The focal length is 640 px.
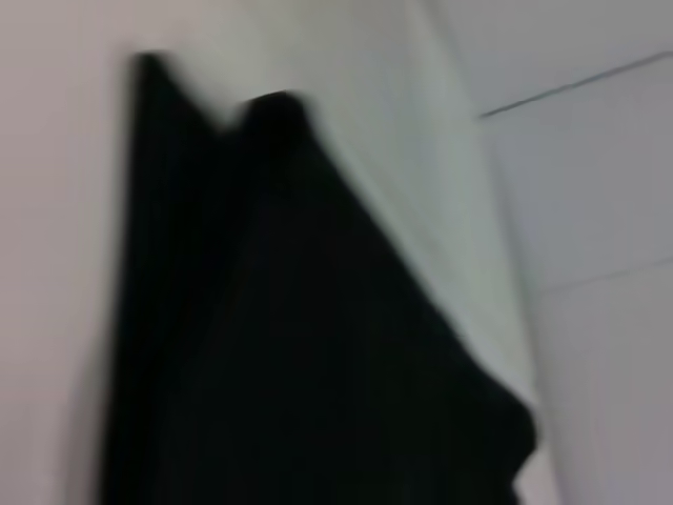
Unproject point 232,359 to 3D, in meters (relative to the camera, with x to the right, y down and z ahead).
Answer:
(-0.042, 0.045, 0.282)

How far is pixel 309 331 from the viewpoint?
35.6 cm

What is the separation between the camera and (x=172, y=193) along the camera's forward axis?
0.908ft

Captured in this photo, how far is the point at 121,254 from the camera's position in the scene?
0.24 m

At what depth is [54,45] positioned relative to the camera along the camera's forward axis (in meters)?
0.24

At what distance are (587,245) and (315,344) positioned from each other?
81.1cm

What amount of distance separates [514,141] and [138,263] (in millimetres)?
1038

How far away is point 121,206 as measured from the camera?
24.8 cm

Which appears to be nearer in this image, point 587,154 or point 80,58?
point 80,58

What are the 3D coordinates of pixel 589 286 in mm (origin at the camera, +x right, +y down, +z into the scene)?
(411, 48, 1021)

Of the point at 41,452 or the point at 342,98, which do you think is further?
the point at 342,98

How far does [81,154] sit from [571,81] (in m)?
1.09

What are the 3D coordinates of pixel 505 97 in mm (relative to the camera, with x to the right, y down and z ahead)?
(323, -292, 1185)

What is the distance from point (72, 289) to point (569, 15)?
106.1 cm

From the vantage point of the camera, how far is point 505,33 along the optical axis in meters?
1.09

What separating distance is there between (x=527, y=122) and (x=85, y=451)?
1.11 meters

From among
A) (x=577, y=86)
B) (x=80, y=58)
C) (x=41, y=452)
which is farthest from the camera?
(x=577, y=86)

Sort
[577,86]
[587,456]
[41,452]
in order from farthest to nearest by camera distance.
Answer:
[577,86] → [587,456] → [41,452]

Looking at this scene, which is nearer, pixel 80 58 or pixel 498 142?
pixel 80 58

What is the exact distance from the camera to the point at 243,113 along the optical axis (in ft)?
1.20

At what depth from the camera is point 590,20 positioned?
1.07m

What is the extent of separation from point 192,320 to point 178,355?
1.9cm

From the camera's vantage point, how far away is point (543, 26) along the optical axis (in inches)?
42.58
